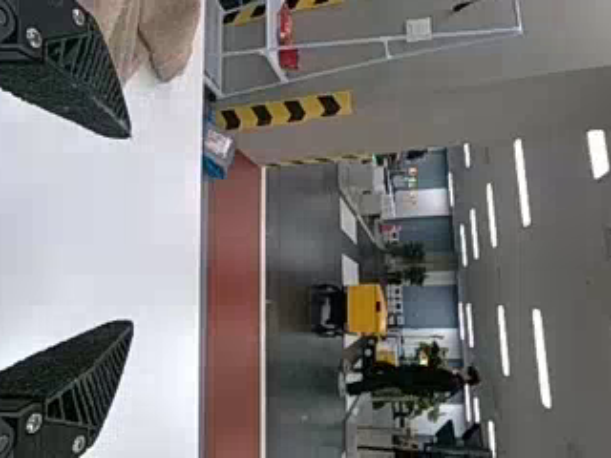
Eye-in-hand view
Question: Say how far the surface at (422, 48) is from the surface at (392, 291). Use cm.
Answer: 1173.4 cm

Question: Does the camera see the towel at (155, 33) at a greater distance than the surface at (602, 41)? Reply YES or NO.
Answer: NO

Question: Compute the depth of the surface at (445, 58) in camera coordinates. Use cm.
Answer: 205.2 cm

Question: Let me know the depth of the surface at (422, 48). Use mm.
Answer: 2080 mm

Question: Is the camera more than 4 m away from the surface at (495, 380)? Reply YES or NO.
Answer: YES

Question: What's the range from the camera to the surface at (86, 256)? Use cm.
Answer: 33.4 cm

